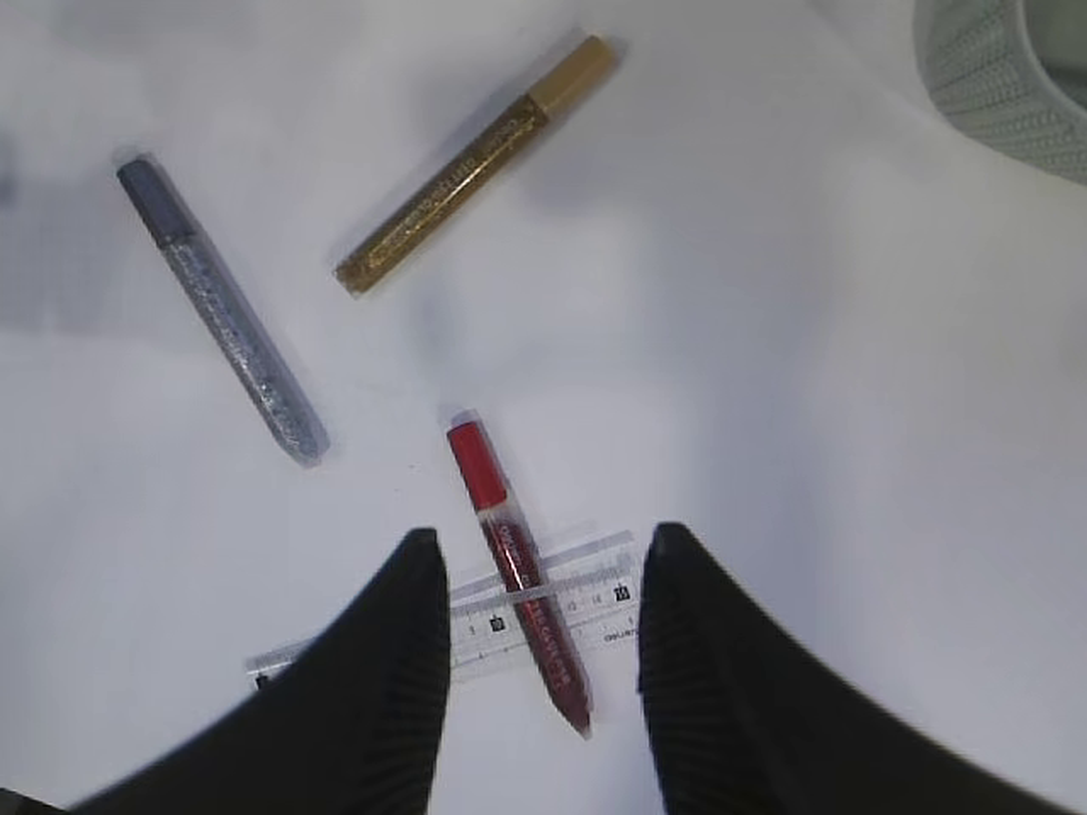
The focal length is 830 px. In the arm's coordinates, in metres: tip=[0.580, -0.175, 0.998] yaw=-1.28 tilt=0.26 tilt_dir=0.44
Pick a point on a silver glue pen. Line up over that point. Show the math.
Silver glue pen: at (265, 377)
Spot straight below the gripper: (550, 350)
Offset right in the picture ≈ -0.109 m
Offset up in the picture ≈ -0.010 m
Picture right, in the arm's axes = (cos(yaw), sin(yaw)) = (cos(-1.28), sin(-1.28)) = (0.287, -0.958)
Picture up, in the arm's axes = (-sin(yaw), cos(yaw)) = (0.958, 0.287)
Move = offset right × picture right + offset up × picture up = -0.109 × (0.287, -0.958) + (-0.010) × (0.958, 0.287) = (-0.041, 0.102) m
Target = tip + move = (0.580, -0.175) + (-0.041, 0.102) = (0.539, -0.073) m
Length of the move = √((-0.041)² + 0.102²) = 0.110 m
Already lined up (within 0.02 m)? 0.110 ≥ 0.02, so no
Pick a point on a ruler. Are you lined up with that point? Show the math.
Ruler: at (595, 578)
Spot straight below the gripper: (550, 350)
Offset right in the picture ≈ 0.017 m
Offset up in the picture ≈ -0.085 m
Picture right, in the arm's axes = (cos(yaw), sin(yaw)) = (cos(-1.28), sin(-1.28)) = (0.287, -0.958)
Picture up, in the arm's axes = (-sin(yaw), cos(yaw)) = (0.958, 0.287)
Move = offset right × picture right + offset up × picture up = 0.017 × (0.287, -0.958) + (-0.085) × (0.958, 0.287) = (-0.077, -0.041) m
Target = tip + move = (0.580, -0.175) + (-0.077, -0.041) = (0.503, -0.216) m
Length of the move = √((-0.077)² + (-0.041)²) = 0.087 m
Lined up (within 0.02 m)? 0.087 ≥ 0.02, so no
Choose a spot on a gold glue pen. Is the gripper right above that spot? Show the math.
Gold glue pen: at (590, 60)
Spot straight below the gripper: (550, 350)
Offset right in the picture ≈ 0.014 m
Offset up in the picture ≈ 0.106 m
Picture right, in the arm's axes = (cos(yaw), sin(yaw)) = (cos(-1.28), sin(-1.28)) = (0.287, -0.958)
Picture up, in the arm's axes = (-sin(yaw), cos(yaw)) = (0.958, 0.287)
Move = offset right × picture right + offset up × picture up = 0.014 × (0.287, -0.958) + 0.106 × (0.958, 0.287) = (0.106, 0.017) m
Target = tip + move = (0.580, -0.175) + (0.106, 0.017) = (0.686, -0.158) m
Length of the move = √(0.106² + 0.017²) = 0.107 m
Lined up (within 0.02 m)? 0.107 ≥ 0.02, so no
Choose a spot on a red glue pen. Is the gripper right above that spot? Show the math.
Red glue pen: at (500, 517)
Spot straight below the gripper: (550, 350)
Offset right in the picture ≈ -0.019 m
Offset up in the picture ≈ -0.063 m
Picture right, in the arm's axes = (cos(yaw), sin(yaw)) = (cos(-1.28), sin(-1.28)) = (0.287, -0.958)
Picture up, in the arm's axes = (-sin(yaw), cos(yaw)) = (0.958, 0.287)
Move = offset right × picture right + offset up × picture up = -0.019 × (0.287, -0.958) + (-0.063) × (0.958, 0.287) = (-0.066, 0.000) m
Target = tip + move = (0.580, -0.175) + (-0.066, 0.000) = (0.514, -0.175) m
Length of the move = √((-0.066)² + 0.000²) = 0.066 m
Lined up (within 0.02 m)? 0.066 ≥ 0.02, so no
